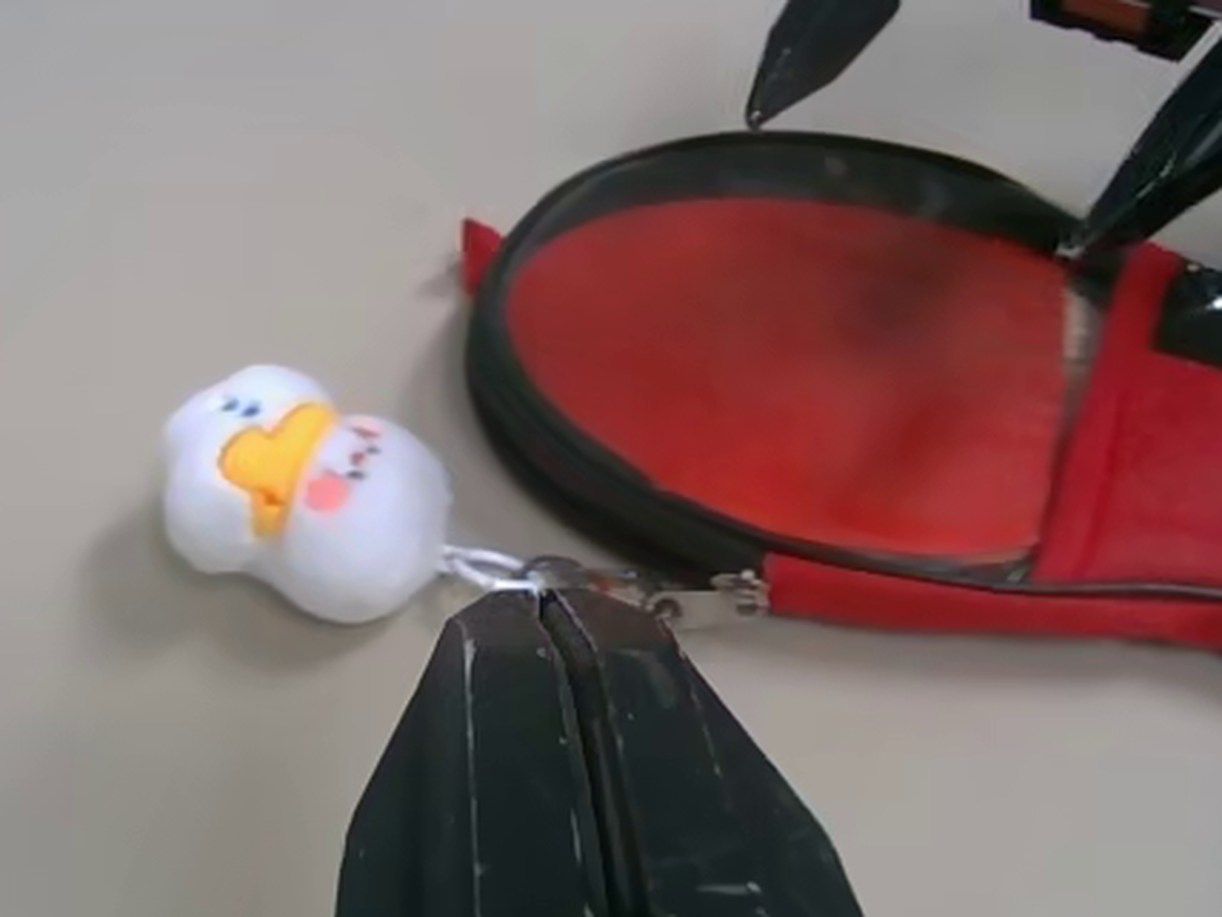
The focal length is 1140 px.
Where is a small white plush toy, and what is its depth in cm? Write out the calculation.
Position in the image: (295, 495)
Edges: (166, 438), (442, 547)
Size in pixels = sqrt((442 - 166)^2 + (547 - 438)^2) = 297 px
Physical size ≈ 6.4 cm
Depth = focal length * physical size / size in pixels = 1140 * 6.4 / 297 = 24.6 cm
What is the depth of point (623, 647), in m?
0.081
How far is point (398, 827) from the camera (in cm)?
6.8
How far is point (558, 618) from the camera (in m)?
0.086
